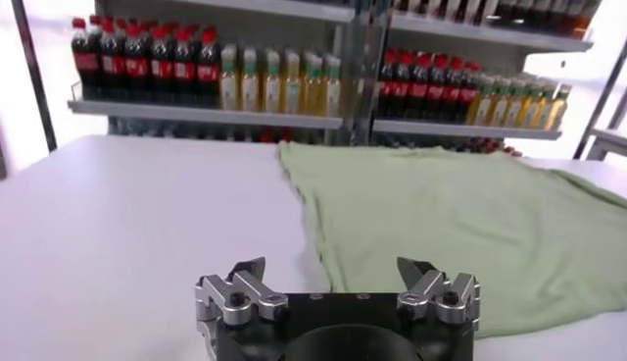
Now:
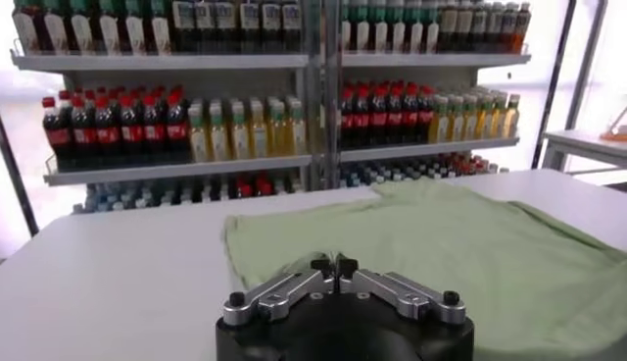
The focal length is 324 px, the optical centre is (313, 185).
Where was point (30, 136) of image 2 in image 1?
[56, 63]
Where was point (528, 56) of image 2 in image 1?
[590, 44]
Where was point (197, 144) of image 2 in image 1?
[226, 90]
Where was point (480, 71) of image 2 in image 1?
[530, 56]
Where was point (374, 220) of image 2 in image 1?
[418, 183]
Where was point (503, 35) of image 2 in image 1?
[567, 16]
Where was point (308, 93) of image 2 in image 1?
[345, 53]
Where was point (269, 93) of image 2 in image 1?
[306, 48]
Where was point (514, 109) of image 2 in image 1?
[563, 100]
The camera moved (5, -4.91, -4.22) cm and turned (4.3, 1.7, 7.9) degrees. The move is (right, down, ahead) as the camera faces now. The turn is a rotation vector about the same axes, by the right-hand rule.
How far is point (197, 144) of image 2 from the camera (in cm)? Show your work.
Same point in image 1: (226, 90)
Lens distortion: small
Without the rotation = (226, 90) rotated by (-4.3, -1.7, -7.9) degrees = (207, 128)
Shift in y = 128 - 144 = -16 px
Pixels from centre = 128 - 185 = -57 px
Depth = (focal length · move down - pixels from centre · move ahead) / shift = (324 · (-4.91) - (-57) · (-4.22)) / (-16) = (-1590.84 - 240.54) / (-16) = -1831.38 / (-16) = 114.5 cm
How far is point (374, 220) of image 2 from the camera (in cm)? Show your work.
Same point in image 1: (418, 183)
Lens distortion: small
Without the rotation = (418, 183) rotated by (-4.3, -1.7, -7.9) degrees = (408, 194)
Shift in x = 408 - 374 = 34 px
Pixels from centre = 408 - 313 = 95 px
Depth = (focal length · move right - pixels from centre · move ahead) / shift = (324 · 5 - 95 · (-4.22)) / 34 = (1620 - (-400.9)) / 34 = 2020.9 / 34 = 59.4 cm
